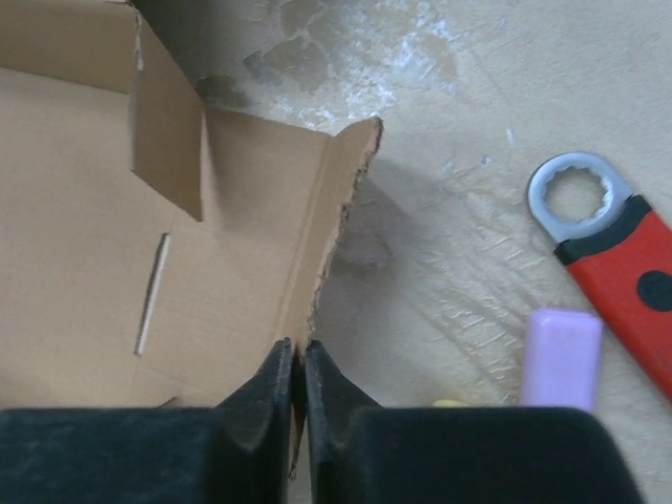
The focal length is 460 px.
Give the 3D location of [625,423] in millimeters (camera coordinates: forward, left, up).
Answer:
(171, -105, -63)

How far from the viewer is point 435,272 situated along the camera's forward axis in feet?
0.610

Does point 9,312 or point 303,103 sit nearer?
point 303,103

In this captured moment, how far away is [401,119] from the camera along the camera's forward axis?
0.190 m

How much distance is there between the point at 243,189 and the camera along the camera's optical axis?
0.199 m

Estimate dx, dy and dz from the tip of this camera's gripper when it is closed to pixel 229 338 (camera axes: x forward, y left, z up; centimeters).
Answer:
(5.0, 3.5, -1.0)

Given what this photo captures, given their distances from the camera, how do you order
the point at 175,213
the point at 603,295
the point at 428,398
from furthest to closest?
the point at 175,213 → the point at 428,398 → the point at 603,295

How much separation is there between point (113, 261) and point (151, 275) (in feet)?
0.071

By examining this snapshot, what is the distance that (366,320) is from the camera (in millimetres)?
190

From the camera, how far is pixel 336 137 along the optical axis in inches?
7.46

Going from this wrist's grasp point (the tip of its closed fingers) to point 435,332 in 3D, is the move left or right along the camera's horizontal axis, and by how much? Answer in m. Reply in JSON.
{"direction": "right", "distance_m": 0.051}

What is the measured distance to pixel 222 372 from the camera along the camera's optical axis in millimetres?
197

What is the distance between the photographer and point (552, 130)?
0.179 metres

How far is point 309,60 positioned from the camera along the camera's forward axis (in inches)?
7.79

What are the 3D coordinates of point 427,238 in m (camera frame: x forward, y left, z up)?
(0.187, -0.037, 0.005)

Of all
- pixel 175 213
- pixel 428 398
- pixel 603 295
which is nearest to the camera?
pixel 603 295

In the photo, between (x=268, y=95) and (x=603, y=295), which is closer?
(x=603, y=295)

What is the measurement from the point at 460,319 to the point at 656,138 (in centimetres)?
9.6

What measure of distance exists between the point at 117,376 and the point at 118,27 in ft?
0.491

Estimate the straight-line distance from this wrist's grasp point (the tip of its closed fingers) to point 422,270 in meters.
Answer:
0.064

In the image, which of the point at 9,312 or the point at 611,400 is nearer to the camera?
the point at 611,400

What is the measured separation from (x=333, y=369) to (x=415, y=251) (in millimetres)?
86

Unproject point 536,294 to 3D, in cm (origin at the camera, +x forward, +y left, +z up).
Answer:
(17.8, -7.6, -1.6)

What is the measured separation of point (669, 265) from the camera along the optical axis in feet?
0.517

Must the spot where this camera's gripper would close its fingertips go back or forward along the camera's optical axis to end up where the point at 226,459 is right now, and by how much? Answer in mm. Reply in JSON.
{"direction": "back", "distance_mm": 111}

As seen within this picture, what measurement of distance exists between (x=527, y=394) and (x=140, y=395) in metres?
0.164

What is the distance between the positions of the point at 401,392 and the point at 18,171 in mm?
217
